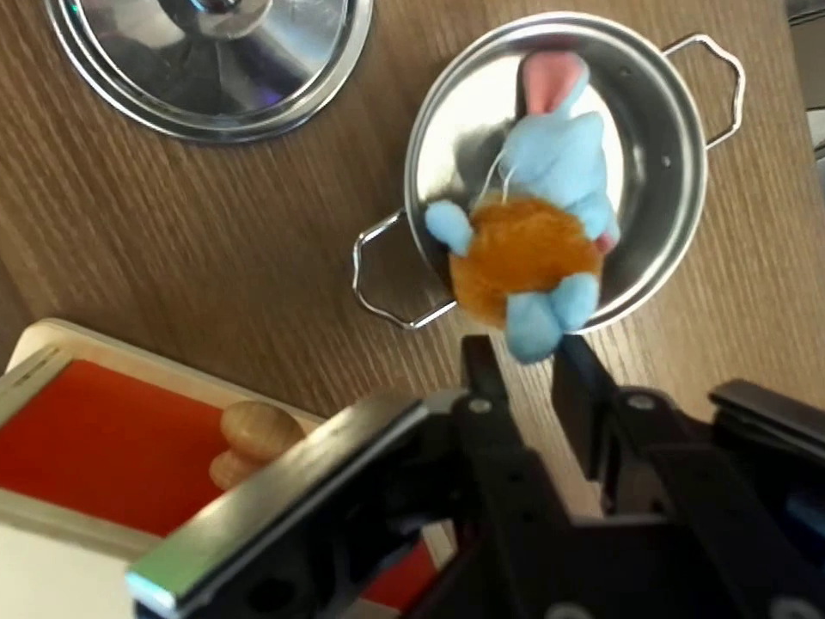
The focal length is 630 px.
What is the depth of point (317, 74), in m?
0.207
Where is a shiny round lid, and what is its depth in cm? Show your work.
Pixel: (221, 64)
Edges: (78, 72), (351, 72)
Span in pixels = 351 − 78 = 273 px
Real span ≈ 8.4 cm
Distance from the camera = focal length × real span / span in pixels = 630 × 8.4 / 273 = 19.4 cm
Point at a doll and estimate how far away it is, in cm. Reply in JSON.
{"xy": [530, 249], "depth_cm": 18.1}
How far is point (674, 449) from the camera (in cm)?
10.8
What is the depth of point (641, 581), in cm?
7.8
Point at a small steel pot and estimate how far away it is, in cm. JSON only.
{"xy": [664, 171], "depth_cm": 21.8}
